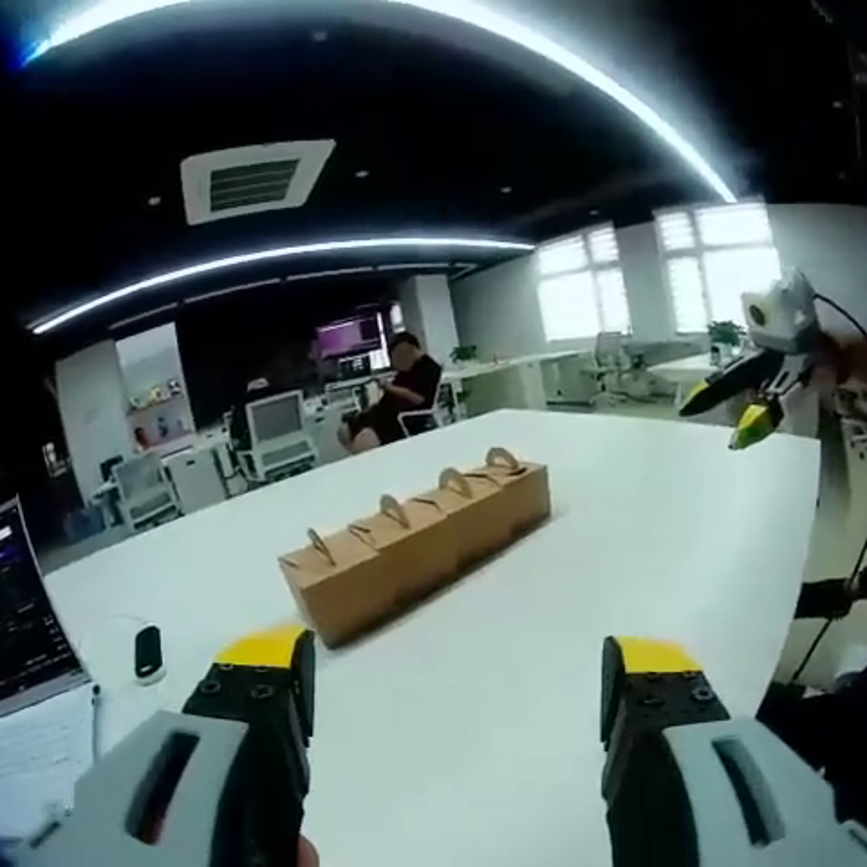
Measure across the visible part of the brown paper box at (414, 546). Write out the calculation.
Real span ≈ 13.1 cm
Opposite edges: (382, 497), (440, 586)
Apparent span = √((440 − 382)² + (586 − 497)²) = 106 px
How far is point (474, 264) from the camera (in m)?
5.892
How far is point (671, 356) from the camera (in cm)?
408.0
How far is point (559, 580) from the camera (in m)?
0.418
